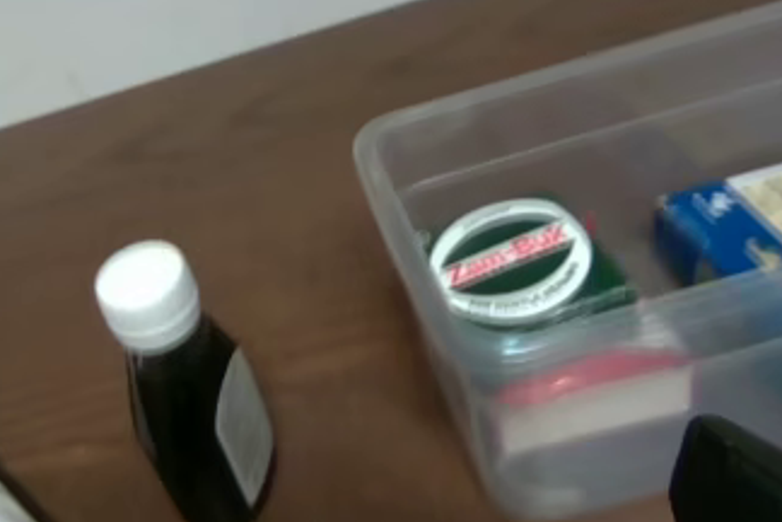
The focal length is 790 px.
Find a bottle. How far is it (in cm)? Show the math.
Location: (199, 409)
Edge pixels: (133, 407), (245, 362)
Span in pixels = √((245 - 133)² + (407 - 362)²) = 121 px
True span ≈ 4.2 cm
Depth = focal length · true span / span in pixels = 790 · 4.2 / 121 = 27.4 cm
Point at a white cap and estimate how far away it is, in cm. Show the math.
Location: (146, 286)
Edge pixels: (124, 248), (172, 346)
Span in pixels = √((172 - 124)² + (346 - 248)²) = 109 px
True span ≈ 3.5 cm
Depth = focal length · true span / span in pixels = 790 · 3.5 / 109 = 25.4 cm
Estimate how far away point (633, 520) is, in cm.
26.1
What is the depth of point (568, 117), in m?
0.319
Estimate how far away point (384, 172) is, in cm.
28.3
